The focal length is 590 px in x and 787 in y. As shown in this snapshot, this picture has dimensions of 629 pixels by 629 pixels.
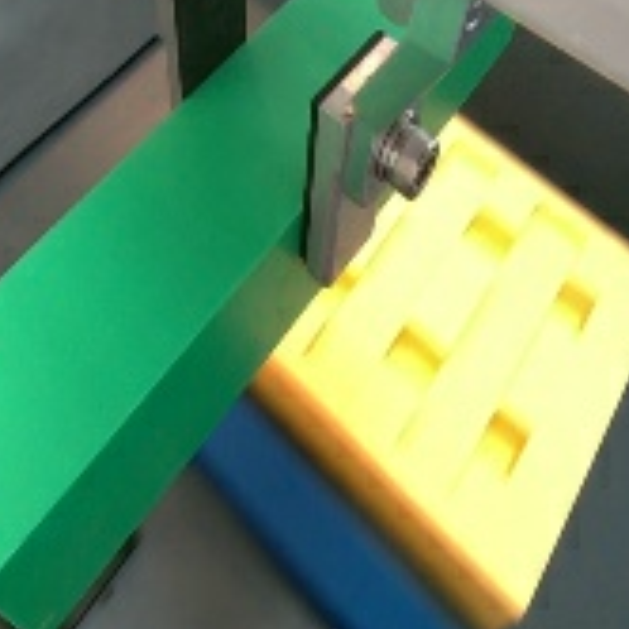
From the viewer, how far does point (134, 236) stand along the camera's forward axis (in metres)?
0.14

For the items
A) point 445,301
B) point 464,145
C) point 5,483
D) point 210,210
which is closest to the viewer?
point 5,483

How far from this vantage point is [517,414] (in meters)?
0.40

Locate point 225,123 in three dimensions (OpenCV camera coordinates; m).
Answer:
(-0.024, -0.039, 0.157)

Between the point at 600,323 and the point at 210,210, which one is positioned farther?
the point at 600,323

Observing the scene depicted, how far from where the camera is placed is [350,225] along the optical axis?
0.468ft

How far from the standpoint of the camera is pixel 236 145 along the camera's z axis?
154 mm

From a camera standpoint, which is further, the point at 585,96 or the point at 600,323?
the point at 585,96

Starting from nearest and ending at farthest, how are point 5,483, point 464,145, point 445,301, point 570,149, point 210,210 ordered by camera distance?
point 5,483
point 210,210
point 445,301
point 464,145
point 570,149

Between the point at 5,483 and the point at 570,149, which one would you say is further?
the point at 570,149

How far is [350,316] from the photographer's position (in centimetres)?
42.5

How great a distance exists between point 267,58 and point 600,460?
38.6 cm

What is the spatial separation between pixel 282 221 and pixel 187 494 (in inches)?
11.42

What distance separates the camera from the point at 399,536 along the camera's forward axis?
399mm

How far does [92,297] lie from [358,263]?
31.6 centimetres

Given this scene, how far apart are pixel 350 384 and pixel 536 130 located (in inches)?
10.57

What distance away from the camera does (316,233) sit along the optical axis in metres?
0.14

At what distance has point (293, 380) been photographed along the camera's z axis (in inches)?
15.45

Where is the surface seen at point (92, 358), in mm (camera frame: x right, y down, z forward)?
(-48, 7, 124)

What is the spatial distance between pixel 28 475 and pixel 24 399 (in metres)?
0.01

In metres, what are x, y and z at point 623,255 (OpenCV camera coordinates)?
(0.225, -0.033, 0.466)

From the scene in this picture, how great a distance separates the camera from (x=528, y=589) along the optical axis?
35.6 centimetres

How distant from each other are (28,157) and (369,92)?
1.533ft
